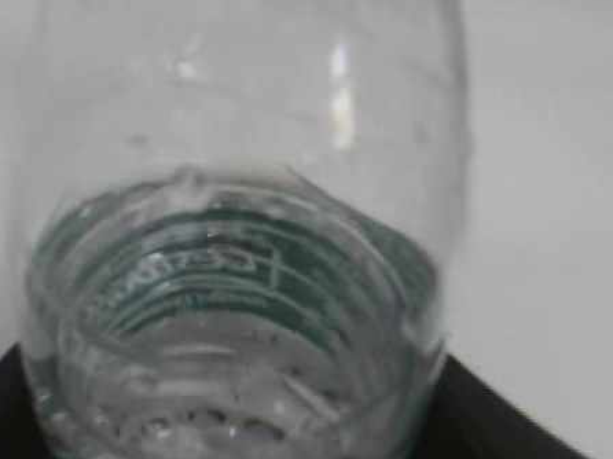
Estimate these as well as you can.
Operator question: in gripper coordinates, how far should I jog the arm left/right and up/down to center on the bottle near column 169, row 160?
Left 2.0 centimetres; down 2.2 centimetres
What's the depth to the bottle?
28.9 centimetres
